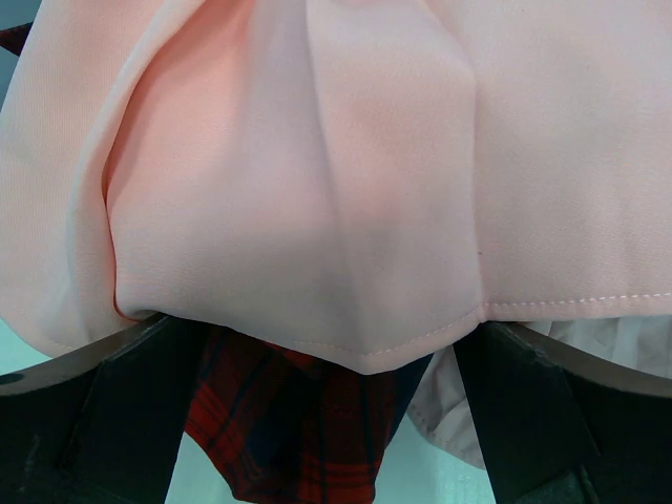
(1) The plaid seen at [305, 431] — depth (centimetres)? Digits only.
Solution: 13.4
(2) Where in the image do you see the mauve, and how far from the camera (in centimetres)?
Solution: [450, 404], 18.0 centimetres
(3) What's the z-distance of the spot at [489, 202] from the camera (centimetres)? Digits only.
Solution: 10.7
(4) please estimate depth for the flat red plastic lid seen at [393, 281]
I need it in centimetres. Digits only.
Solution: Can't see any flat red plastic lid
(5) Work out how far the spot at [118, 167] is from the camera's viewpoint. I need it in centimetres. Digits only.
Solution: 12.2
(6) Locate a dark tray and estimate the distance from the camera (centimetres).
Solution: Not in view
